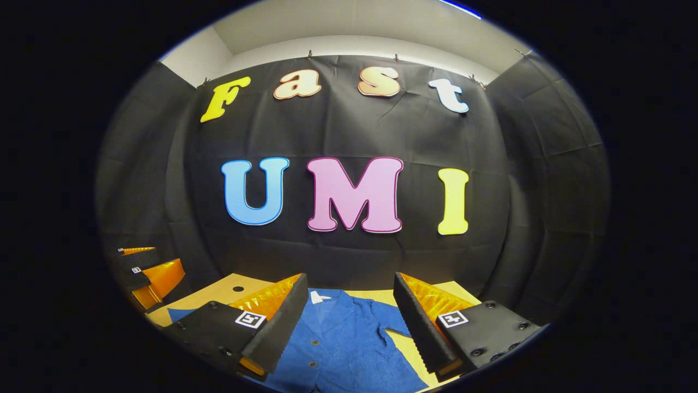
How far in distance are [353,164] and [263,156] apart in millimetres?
382

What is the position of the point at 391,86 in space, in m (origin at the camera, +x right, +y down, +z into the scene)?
(0.199, -0.633, 0.666)

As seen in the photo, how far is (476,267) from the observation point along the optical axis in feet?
2.18

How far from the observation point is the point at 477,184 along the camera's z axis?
2.140ft

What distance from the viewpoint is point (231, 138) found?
0.61m

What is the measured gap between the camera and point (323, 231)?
0.66 m

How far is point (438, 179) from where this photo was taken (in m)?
0.65

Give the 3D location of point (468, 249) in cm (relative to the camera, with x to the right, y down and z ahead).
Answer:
(54.8, 25.4, 65.4)

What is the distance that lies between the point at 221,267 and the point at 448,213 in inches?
44.30

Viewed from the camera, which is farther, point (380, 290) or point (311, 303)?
point (380, 290)

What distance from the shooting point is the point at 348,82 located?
2.115 ft

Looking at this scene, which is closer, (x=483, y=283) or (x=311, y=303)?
(x=311, y=303)

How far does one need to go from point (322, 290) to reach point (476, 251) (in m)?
0.75

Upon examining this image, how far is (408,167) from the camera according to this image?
645 mm

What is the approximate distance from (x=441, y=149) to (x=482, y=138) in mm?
314

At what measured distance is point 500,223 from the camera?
0.65m

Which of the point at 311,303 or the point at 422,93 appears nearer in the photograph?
the point at 311,303

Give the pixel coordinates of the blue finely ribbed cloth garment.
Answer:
[349,338]

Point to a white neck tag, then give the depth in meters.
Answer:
(316,297), 0.600 meters
